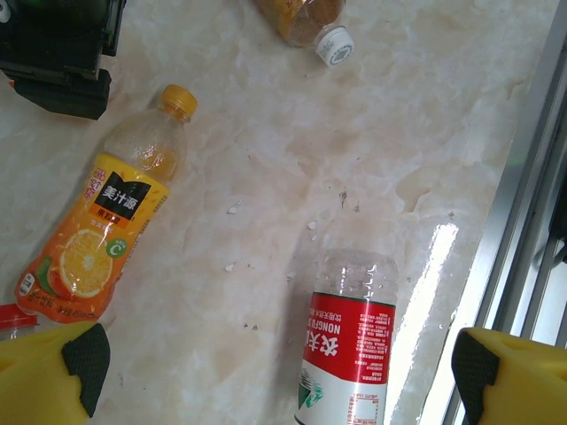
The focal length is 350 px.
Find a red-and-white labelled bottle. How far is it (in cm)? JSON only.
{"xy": [350, 345], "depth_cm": 23.3}
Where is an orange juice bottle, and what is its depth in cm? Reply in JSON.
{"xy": [97, 230], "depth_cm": 25.3}
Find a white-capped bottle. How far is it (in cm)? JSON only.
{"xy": [310, 22], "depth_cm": 31.3}
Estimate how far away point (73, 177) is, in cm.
32.0
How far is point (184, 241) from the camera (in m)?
0.31
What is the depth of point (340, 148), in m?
0.33
